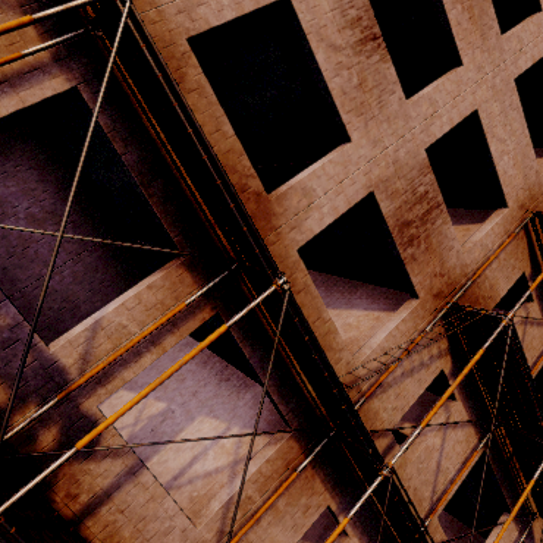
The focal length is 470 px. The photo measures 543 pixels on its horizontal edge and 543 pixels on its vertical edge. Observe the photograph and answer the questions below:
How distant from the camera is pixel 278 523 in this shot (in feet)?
30.8

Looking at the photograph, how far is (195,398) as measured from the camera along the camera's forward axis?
12549mm

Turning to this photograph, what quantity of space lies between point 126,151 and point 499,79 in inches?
374

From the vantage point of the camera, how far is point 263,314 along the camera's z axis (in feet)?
27.1

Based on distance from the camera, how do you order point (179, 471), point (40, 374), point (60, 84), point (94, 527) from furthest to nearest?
point (179, 471), point (94, 527), point (40, 374), point (60, 84)

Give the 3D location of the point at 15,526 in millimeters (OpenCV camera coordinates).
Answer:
(-2706, 2686, 5731)

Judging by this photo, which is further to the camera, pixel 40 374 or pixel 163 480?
pixel 163 480

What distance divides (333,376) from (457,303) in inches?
187

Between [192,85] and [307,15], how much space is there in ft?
8.80

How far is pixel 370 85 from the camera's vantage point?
9034 mm

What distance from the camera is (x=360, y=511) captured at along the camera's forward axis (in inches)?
412

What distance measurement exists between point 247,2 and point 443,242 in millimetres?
6753

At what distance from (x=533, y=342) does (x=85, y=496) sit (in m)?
11.9

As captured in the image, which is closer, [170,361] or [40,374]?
[40,374]

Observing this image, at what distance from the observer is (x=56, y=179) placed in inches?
547

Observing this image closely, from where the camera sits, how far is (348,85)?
8.76m

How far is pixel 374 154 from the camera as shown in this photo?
30.6 ft

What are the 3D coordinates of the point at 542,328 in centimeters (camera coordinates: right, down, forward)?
(808, 166, 1346)

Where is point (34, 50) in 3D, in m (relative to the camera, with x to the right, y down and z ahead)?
(-2.97, -2.82, 6.01)

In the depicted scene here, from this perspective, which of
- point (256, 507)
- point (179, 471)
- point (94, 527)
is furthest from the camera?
point (179, 471)

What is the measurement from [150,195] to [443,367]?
8044mm

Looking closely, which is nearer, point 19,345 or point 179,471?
point 19,345

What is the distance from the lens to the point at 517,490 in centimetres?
1371
